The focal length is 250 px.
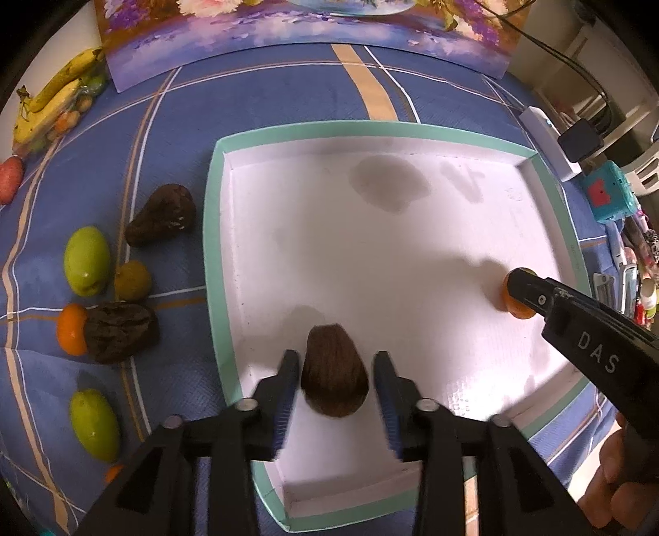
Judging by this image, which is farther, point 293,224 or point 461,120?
point 461,120

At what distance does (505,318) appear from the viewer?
0.152 m

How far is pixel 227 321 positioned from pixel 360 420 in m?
0.089

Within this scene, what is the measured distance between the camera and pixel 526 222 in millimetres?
175

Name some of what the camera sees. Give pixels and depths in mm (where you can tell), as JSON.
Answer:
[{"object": "red fruit", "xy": [10, 179]}, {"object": "brown oval fruit", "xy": [334, 379], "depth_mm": 100}, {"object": "orange", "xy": [517, 309], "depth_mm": 131}, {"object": "small olive fruit", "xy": [132, 280], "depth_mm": 112}]

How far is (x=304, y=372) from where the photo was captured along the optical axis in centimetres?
10.7

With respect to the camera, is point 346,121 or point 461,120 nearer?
point 346,121

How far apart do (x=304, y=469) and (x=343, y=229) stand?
0.145 m

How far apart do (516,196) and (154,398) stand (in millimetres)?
326

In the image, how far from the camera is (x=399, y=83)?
18.4 centimetres

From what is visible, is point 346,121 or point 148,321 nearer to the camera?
point 148,321

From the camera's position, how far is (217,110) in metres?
0.156

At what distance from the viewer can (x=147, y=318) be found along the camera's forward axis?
0.112 metres

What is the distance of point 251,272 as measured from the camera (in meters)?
0.137

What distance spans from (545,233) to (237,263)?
10.45 inches

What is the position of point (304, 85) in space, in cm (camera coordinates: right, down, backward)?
(-2.6, -18.0, -16.9)

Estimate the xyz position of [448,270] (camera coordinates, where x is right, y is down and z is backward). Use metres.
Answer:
(0.075, -0.012, -0.153)

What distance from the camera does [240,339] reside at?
0.415ft
